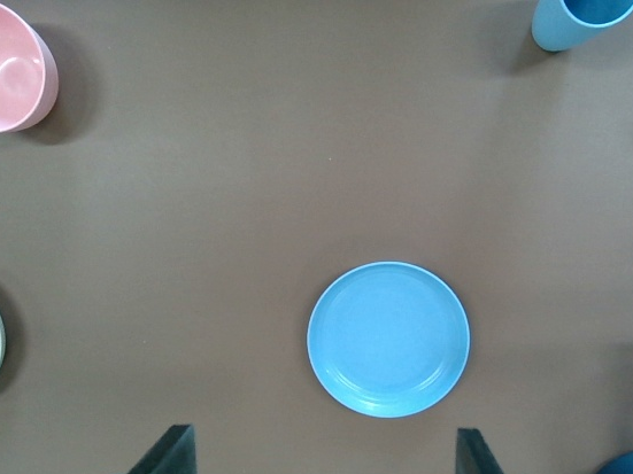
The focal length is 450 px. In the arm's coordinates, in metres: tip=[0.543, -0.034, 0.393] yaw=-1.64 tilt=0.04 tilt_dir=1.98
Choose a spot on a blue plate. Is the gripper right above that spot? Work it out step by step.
Blue plate: pixel (387, 329)
Where the gripper would land: (358, 282)
Gap right in the picture ≈ 0.035 m
Gap up in the picture ≈ -0.061 m
Picture right, in the arm's axes = (cos(yaw), sin(yaw)) = (cos(-1.64), sin(-1.64)) = (-0.069, -0.998)
Picture up, in the arm's axes = (-sin(yaw), cos(yaw)) = (0.998, -0.069)
Move = gap right · picture right + gap up · picture up = 0.035 · (-0.069, -0.998) + (-0.061) · (0.998, -0.069) = (-0.063, -0.031) m
Target = tip + move = (0.543, -0.034) + (-0.063, -0.031) = (0.480, -0.065) m
Length of the move = √((-0.063)² + (-0.031)²) = 0.070 m
Lined up (within 0.02 m)? 0.070 ≥ 0.02, so no
